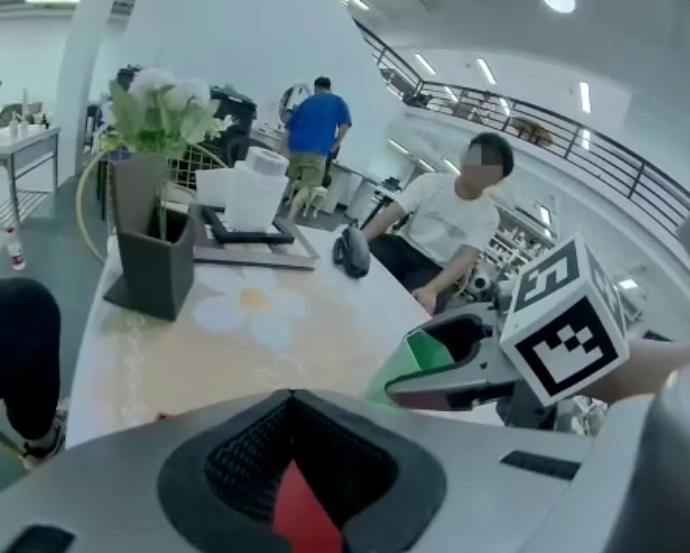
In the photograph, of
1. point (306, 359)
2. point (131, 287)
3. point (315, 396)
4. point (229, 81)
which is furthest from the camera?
point (229, 81)

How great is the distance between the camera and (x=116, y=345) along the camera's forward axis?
6.03 inches

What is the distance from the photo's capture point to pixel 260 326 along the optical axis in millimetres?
281

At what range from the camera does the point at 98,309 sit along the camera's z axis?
0.534 feet

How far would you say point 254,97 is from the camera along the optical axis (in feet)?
7.16

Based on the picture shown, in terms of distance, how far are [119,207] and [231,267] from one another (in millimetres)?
208

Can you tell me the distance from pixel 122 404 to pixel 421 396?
25.5 centimetres

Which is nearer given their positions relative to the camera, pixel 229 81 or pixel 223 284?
pixel 223 284

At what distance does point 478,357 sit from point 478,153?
41.59 inches

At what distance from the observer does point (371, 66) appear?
280.4 centimetres

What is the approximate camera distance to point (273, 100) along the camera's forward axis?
2.34 m

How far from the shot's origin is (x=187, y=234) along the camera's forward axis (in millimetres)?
214

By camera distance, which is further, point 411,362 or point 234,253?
point 234,253

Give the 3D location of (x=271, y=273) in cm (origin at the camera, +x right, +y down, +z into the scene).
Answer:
(-12.2, -0.5, 37.9)

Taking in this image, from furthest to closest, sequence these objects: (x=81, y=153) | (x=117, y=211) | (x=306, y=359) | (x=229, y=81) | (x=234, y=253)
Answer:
(x=229, y=81) > (x=81, y=153) > (x=234, y=253) > (x=306, y=359) > (x=117, y=211)

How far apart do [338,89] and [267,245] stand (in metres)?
3.45

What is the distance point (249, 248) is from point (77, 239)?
1.52 meters

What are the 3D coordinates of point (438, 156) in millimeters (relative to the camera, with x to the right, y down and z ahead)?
(1981, -2402, 4518)

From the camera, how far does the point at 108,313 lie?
0.549 ft

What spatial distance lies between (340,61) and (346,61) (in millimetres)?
105

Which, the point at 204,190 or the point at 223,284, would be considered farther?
the point at 204,190

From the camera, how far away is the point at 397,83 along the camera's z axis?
4.52 metres

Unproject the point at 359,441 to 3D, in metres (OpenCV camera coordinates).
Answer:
(0.007, 0.054, 0.070)
